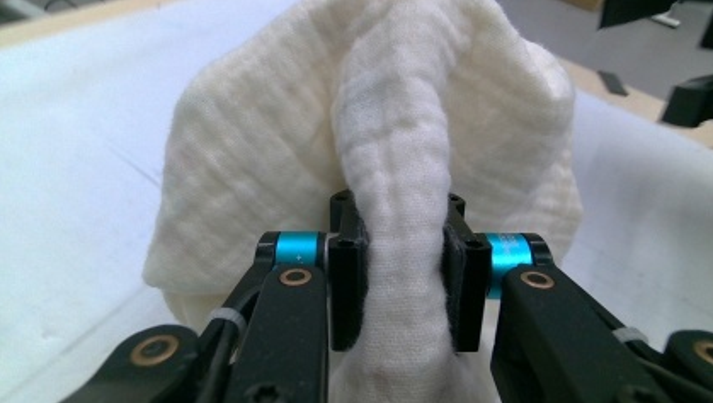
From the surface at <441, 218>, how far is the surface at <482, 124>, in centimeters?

About 4.4 cm

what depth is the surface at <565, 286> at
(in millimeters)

About 68 mm

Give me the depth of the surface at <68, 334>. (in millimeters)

About 151 mm

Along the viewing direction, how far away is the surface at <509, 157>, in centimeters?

About 11.8 cm

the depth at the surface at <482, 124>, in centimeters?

About 11.5 cm

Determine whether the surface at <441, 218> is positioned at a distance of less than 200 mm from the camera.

Yes

